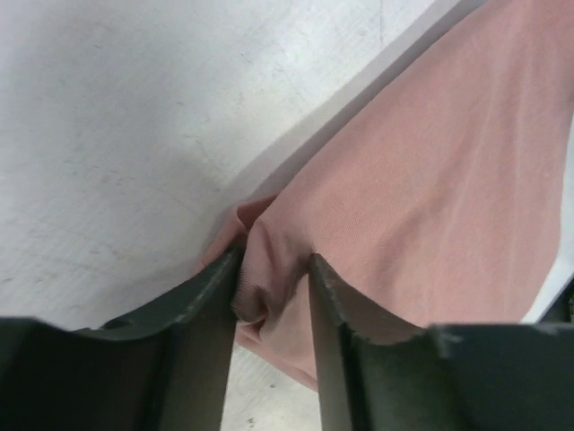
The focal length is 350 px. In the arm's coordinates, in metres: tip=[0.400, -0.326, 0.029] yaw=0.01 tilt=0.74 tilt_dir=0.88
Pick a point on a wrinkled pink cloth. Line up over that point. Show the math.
Wrinkled pink cloth: at (429, 202)
Going straight down, the gripper lands at: (273, 260)
Offset right in the image ≈ 0.094 m
Offset up in the image ≈ 0.012 m
Image right, in the arm's axes = (cos(yaw), sin(yaw)) = (cos(0.01), sin(0.01)) = (1.000, 0.010)
Image up, in the arm's axes = (-sin(yaw), cos(yaw)) = (-0.010, 1.000)
Move = offset right × image right + offset up × image up = 0.094 × (1.000, 0.010) + 0.012 × (-0.010, 1.000) = (0.094, 0.013) m
New position = tip + move = (0.400, -0.326) + (0.094, 0.013) = (0.494, -0.313) m
Length of the move = √(0.094² + 0.013²) = 0.095 m
Lined up already (within 0.02 m)? 0.095 ≥ 0.02, so no
